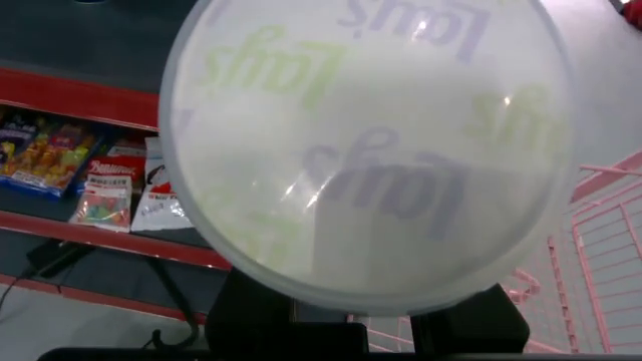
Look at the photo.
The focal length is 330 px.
1. Using depth, how far is the point at 57,185 from the point at 116,323? Tell me briefly.
They're about 563 millimeters apart.
2. i need the depth for the point at 109,68
Tell me briefly.
347 millimeters from the camera.
3. I need to know which is nearer the camera, the point at 66,79 or the point at 116,323. Tell me briefly.
That would be the point at 66,79.
4. Compute the depth of the point at 104,92 in camera coordinates. Tell me briefly.
Looks like 339 millimeters.
5. Find the real distance, not the image one, between the point at 66,79 and the point at 17,302. Tell me briefly.
They're about 1119 millimeters apart.
6. Find the real distance, not the image one, between the point at 104,92 and the point at 95,297. Tell me briefly.
About 927 millimeters apart.
